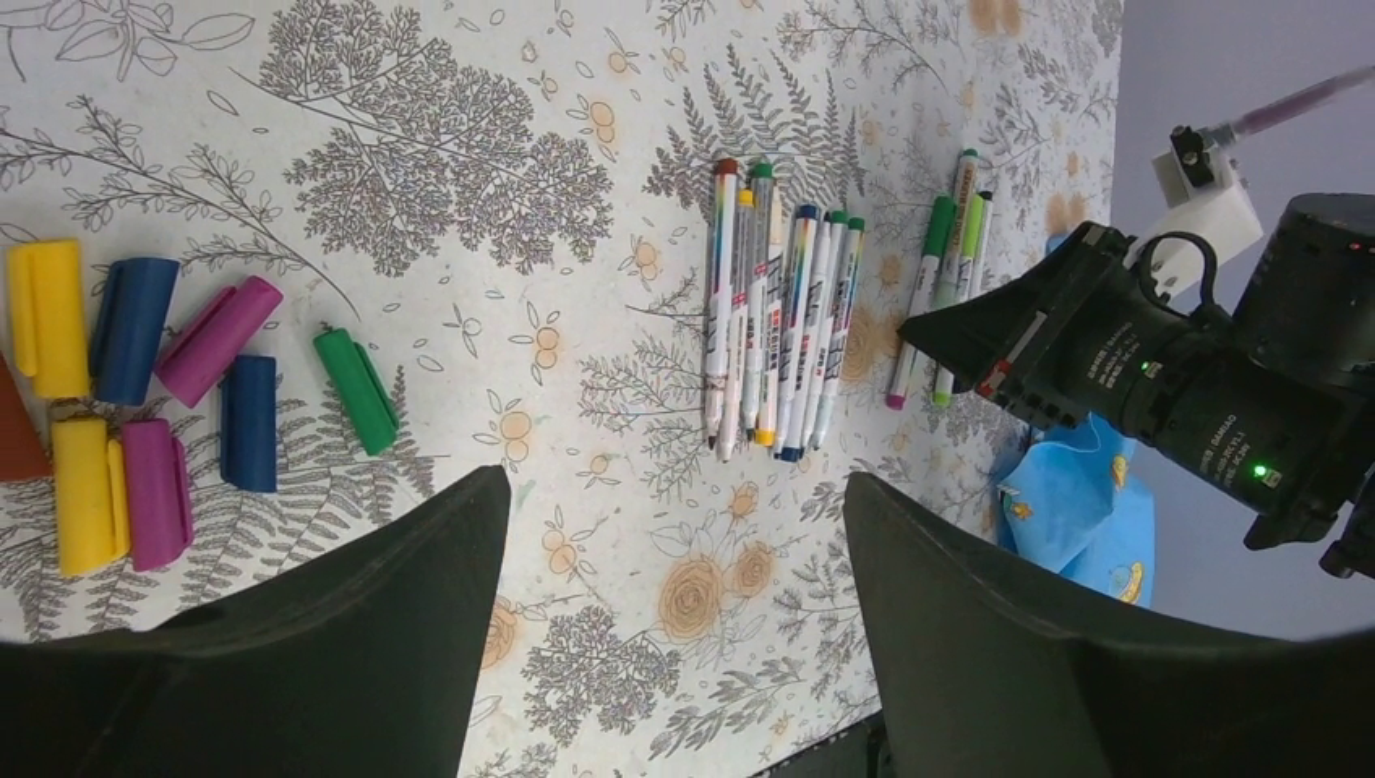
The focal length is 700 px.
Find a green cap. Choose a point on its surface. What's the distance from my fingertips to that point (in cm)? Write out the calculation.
Where the fingertips would meet: at (680, 484), depth ≈ 14.9 cm
Green cap: at (346, 360), depth ≈ 22.2 cm
Ahead = object depth − fingertip depth = 22.2 − 14.9 = 7.3 cm
Right of the fingertips ≈ -10.8 cm
Down from the fingertips ≈ -3.0 cm
Straight-line distance = √(ahead² + right² + down²) = √(7.3² + (-10.8)² + (-3.0)²) = 13.4 cm
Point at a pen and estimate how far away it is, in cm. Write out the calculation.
Location: (728, 170)
Opposite edges: (711, 446), (726, 160)
Apparent size = √((726 − 711)² + (446 − 160)²) = 286 px
True size ≈ 13.3 cm
Distance from the camera = focal length × true size / apparent size = 700 × 13.3 / 286 = 32.6 cm
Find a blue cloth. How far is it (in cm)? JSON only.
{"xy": [1075, 503], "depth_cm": 51.8}
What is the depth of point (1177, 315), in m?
0.320
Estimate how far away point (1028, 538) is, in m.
0.510
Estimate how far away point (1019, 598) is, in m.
0.081
